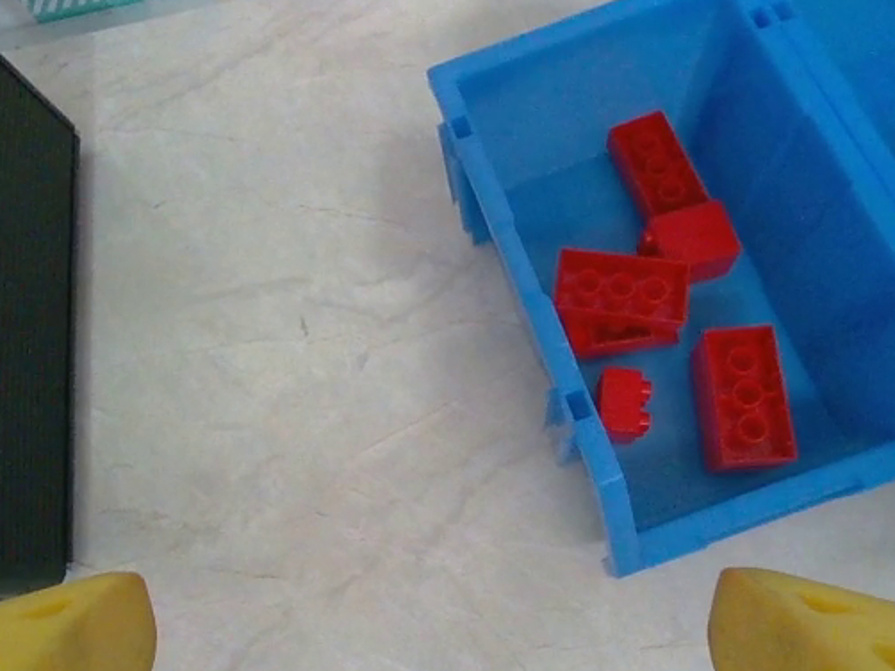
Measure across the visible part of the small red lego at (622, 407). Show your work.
Physical size ≈ 3.6 cm
Edge pixels: (621, 441), (625, 368)
Apparent size = sqrt((625 - 621)^2 + (441 - 368)^2) = 73 px
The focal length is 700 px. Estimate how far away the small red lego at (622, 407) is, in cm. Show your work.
Distance = focal length * physical size / apparent size = 700 * 3.6 / 73 = 34.5 cm
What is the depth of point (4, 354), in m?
0.35
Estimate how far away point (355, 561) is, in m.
0.37
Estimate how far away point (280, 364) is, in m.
0.41
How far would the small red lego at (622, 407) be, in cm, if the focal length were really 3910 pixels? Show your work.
Distance = focal length * physical size / apparent size = 3910 * 3.6 / 73 = 192.8 cm
